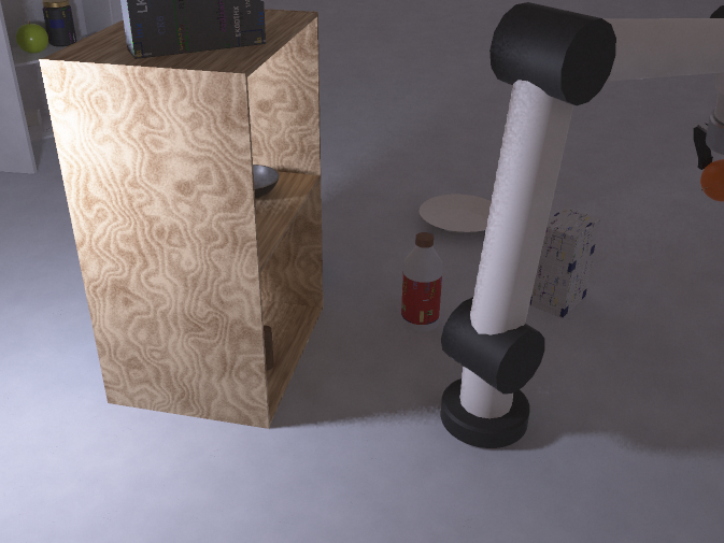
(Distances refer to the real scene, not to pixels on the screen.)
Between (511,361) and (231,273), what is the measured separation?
1.250 feet

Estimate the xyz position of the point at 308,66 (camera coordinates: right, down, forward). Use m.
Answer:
(-0.081, -0.309, 1.144)

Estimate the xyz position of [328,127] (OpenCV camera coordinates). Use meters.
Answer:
(-0.094, -0.409, 2.162)

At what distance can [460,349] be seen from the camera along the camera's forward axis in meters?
1.041

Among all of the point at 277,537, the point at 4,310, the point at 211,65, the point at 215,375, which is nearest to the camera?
the point at 211,65

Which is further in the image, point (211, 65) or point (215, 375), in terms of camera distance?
point (215, 375)

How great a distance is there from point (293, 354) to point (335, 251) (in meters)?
0.357

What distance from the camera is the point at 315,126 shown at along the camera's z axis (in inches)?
46.90

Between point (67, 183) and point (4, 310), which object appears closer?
point (67, 183)

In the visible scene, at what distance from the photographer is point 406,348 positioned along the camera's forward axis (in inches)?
50.16

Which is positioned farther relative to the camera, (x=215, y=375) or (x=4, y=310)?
(x=4, y=310)

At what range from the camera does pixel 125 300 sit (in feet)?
3.413

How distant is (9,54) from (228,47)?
103.1cm

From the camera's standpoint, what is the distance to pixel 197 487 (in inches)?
39.76

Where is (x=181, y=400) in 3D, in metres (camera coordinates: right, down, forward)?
(-0.262, 0.187, 1.114)

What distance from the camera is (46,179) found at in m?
1.842

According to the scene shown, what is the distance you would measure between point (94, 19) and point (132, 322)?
1.409m

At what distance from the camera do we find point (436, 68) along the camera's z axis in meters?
2.676

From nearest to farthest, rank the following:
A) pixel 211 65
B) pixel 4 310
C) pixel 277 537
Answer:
pixel 211 65 → pixel 277 537 → pixel 4 310

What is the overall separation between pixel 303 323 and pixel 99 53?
585 millimetres

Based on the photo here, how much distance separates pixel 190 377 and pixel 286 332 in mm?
246

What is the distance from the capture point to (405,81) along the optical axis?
2543mm

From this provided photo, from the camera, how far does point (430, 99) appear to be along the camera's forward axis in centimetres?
238.2
